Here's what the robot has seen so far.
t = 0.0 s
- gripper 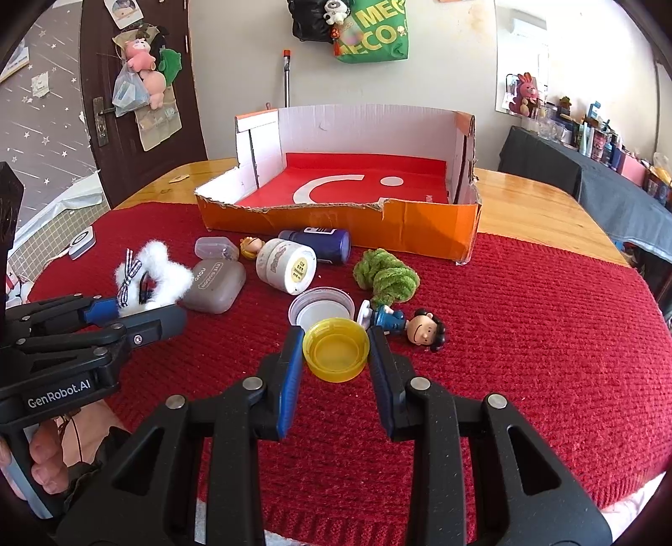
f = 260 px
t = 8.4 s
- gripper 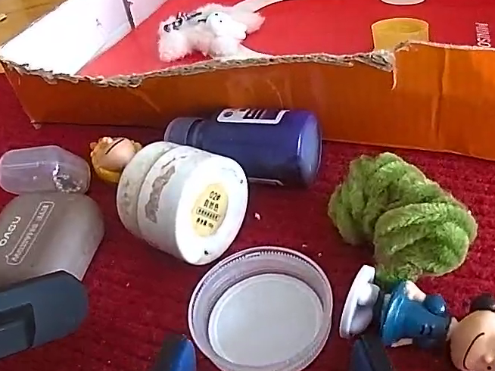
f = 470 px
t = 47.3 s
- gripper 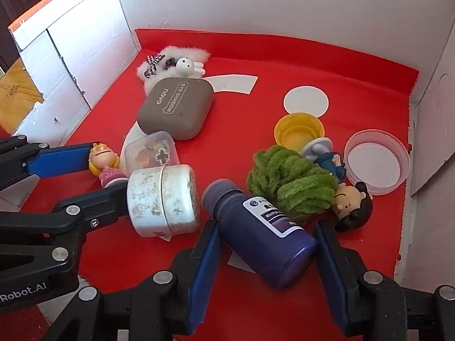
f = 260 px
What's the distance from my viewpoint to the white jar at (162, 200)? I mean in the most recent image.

The depth is 11 cm.

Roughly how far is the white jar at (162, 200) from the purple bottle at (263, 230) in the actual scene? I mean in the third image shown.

About 5 cm, straight-line.

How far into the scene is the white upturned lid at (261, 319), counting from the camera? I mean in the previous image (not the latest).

Close to 14 cm.

